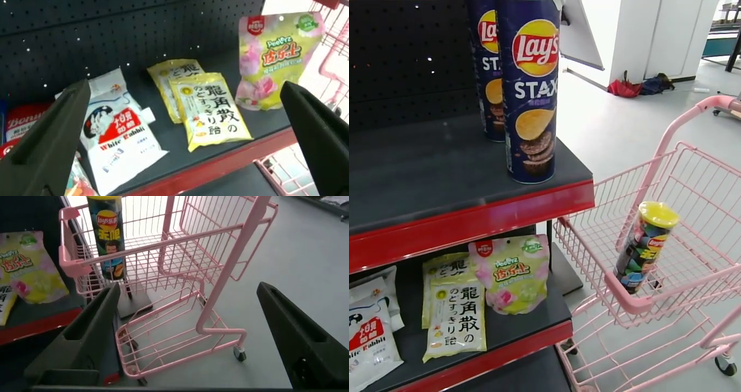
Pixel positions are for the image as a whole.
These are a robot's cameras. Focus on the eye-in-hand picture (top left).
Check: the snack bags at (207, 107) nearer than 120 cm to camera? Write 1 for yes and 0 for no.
1
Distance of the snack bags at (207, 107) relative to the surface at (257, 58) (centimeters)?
13.9
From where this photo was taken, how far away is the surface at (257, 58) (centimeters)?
48.5
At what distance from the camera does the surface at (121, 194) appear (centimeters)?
42.1
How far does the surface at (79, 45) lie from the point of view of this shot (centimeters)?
52.2
